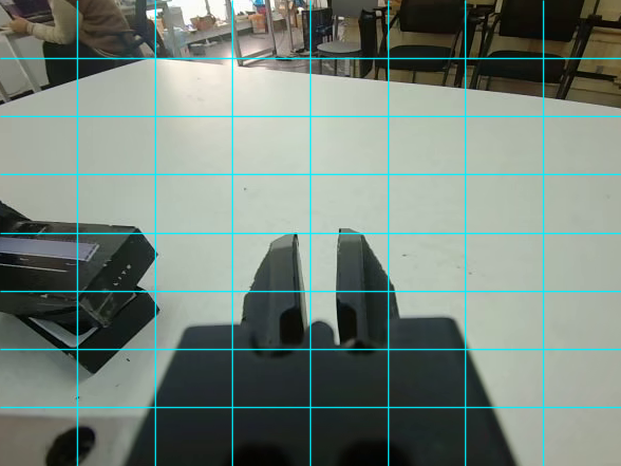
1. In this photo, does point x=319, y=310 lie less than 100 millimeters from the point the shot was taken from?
no
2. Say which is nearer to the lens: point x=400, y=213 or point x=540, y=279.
point x=540, y=279
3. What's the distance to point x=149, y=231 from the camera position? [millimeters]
277
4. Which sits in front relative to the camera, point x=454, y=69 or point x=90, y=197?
point x=90, y=197
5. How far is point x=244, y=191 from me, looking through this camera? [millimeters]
316
